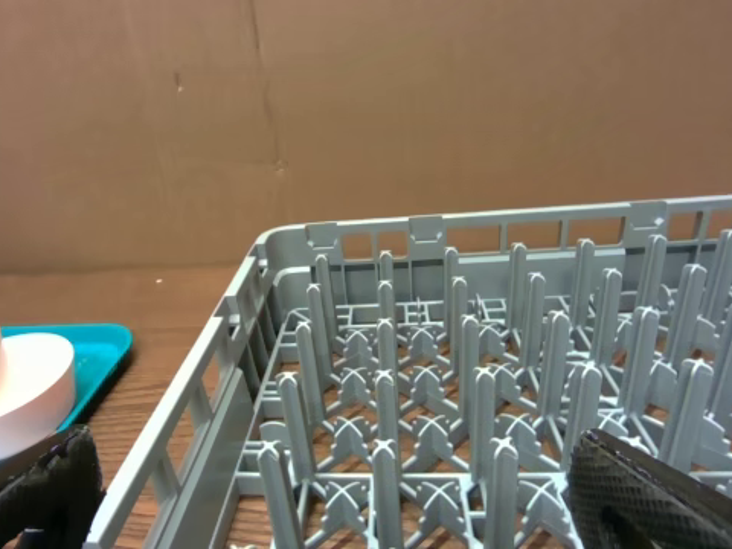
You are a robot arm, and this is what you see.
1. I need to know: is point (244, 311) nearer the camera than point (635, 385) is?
No.
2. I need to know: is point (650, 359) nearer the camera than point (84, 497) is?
No.
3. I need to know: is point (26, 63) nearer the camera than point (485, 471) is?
No.
